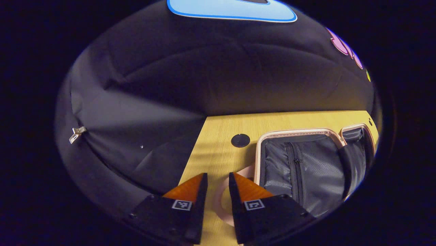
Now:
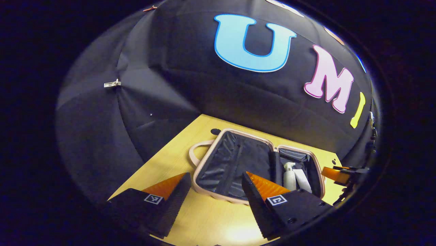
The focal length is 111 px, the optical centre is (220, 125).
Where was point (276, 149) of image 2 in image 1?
[343, 140]
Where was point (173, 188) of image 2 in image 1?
on the gripper
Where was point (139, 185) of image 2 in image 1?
out of view
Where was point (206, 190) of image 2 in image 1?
out of view
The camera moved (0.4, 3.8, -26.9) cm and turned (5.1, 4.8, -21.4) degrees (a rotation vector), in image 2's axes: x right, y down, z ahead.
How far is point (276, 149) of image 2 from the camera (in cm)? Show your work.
In image 1: (343, 140)
Lens distortion: too large to triangulate
Depth by eye ≈ 39.9 cm
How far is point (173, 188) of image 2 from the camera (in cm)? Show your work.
In image 1: it moves with the camera, so can't triangulate
Depth by eye ≈ 9.4 cm
